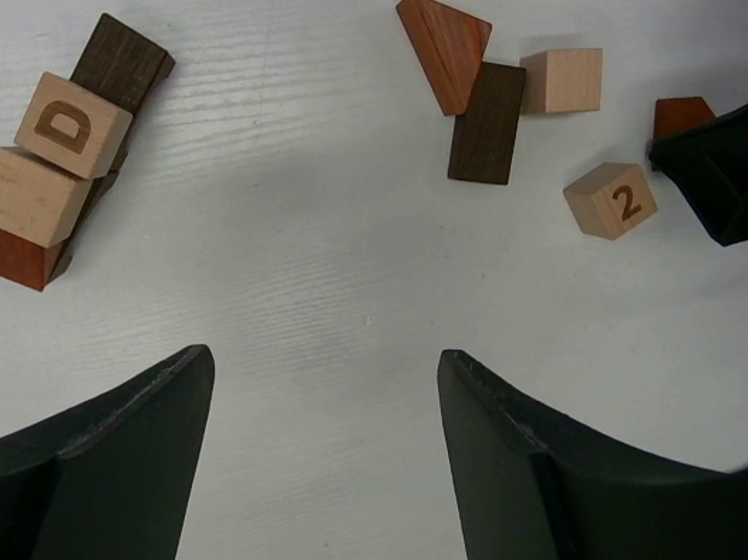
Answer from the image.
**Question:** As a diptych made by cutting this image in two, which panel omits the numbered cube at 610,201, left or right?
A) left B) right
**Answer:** A

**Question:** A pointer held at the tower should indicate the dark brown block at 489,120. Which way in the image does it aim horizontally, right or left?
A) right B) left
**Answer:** A

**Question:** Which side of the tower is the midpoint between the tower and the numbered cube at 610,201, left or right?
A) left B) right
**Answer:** B

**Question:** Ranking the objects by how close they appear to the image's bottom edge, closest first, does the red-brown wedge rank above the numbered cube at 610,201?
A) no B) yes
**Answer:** A

